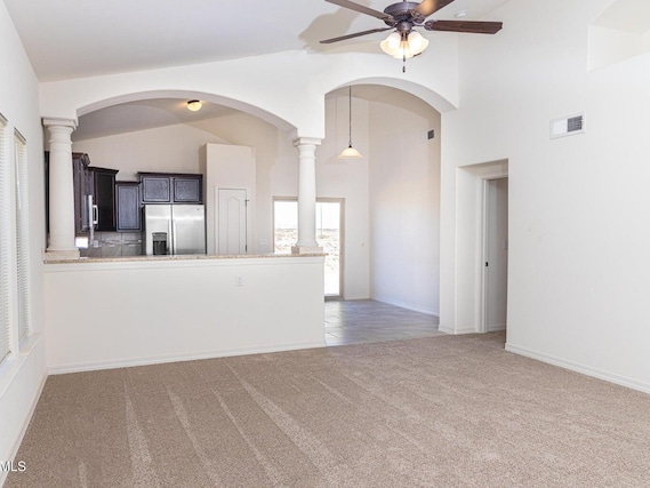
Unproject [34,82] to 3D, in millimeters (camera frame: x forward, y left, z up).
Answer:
(3997, 2423, 1345)

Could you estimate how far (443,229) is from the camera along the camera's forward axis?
6113 millimetres

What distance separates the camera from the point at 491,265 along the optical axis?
610 centimetres

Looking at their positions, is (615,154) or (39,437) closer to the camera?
(39,437)

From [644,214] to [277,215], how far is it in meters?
5.74

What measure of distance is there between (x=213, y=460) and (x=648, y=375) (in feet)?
11.0

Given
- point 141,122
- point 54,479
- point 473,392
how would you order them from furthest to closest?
point 141,122, point 473,392, point 54,479

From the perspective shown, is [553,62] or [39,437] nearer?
[39,437]

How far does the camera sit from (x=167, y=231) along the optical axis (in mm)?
7277

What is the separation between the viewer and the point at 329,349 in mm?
5273

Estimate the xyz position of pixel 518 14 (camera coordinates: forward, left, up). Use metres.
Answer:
(5.01, -1.96, 2.34)

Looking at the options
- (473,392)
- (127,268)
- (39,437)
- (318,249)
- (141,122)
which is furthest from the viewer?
(141,122)

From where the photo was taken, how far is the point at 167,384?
403cm

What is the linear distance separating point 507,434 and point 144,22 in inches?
141

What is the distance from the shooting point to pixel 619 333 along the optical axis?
4088mm

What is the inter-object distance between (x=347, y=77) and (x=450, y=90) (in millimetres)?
1295

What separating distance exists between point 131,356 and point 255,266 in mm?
1471

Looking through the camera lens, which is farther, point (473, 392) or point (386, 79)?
point (386, 79)

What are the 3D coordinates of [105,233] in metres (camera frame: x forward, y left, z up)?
(7.44, 3.40, 0.16)

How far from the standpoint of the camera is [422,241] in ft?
25.2

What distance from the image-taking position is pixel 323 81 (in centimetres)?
534

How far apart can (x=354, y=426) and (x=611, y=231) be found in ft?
8.95

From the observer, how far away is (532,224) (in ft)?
16.1
